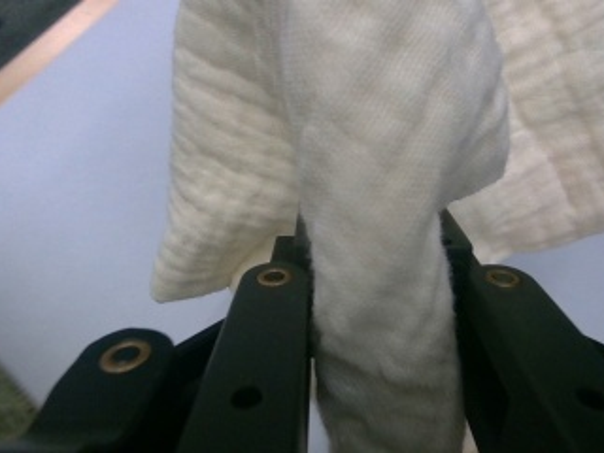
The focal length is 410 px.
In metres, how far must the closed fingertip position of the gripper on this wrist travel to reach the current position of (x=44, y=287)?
0.217

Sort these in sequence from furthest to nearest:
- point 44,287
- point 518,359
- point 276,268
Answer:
point 44,287 > point 276,268 > point 518,359

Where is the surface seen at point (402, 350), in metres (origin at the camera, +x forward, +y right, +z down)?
(0.070, 0.018, 0.021)

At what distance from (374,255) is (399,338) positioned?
0.050ft

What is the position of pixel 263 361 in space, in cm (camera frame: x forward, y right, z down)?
(5.8, -0.5, 1.9)

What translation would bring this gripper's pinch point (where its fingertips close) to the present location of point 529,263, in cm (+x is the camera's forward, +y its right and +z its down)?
(11.3, 11.0, 1.9)

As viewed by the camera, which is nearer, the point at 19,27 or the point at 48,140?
the point at 48,140

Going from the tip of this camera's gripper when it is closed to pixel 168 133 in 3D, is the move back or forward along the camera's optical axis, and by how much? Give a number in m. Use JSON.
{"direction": "forward", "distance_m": 0.156}

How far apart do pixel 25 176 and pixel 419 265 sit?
0.907 ft

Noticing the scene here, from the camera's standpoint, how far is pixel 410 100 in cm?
6.8

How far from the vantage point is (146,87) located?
0.276 metres

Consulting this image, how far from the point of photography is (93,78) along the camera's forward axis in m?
0.282

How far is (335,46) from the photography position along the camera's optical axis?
68 millimetres

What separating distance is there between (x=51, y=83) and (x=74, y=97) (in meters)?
0.019

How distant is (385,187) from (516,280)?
3.2 centimetres

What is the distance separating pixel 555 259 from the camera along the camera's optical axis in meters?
0.223

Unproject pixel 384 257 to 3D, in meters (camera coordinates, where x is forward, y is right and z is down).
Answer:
(0.069, 0.014, 0.005)

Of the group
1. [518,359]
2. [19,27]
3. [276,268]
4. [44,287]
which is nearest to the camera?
[518,359]

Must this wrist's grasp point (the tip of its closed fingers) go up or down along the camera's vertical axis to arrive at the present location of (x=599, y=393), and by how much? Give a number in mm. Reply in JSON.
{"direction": "down", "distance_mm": 19}

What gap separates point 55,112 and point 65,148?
0.027 m

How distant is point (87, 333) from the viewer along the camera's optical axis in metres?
0.237

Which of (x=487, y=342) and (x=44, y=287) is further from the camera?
(x=44, y=287)

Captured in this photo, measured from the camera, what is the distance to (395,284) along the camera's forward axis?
2.72 inches

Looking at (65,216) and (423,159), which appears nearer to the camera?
(423,159)

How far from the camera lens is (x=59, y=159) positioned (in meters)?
0.268

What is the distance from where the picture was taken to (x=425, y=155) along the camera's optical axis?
68mm
